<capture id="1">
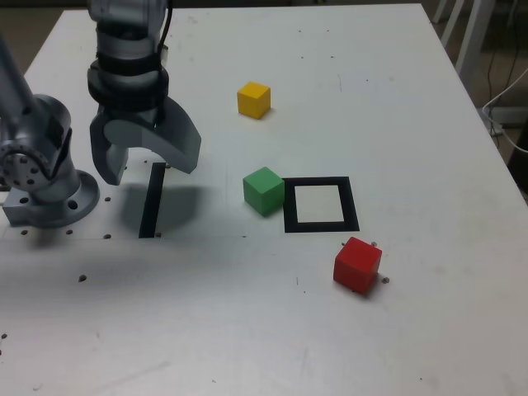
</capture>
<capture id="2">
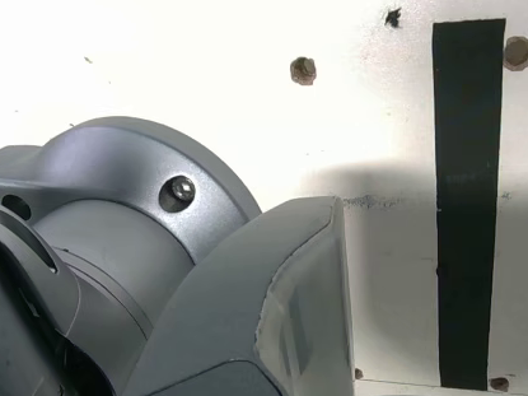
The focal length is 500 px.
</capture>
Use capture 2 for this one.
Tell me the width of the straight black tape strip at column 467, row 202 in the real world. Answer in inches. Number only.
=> 0.8
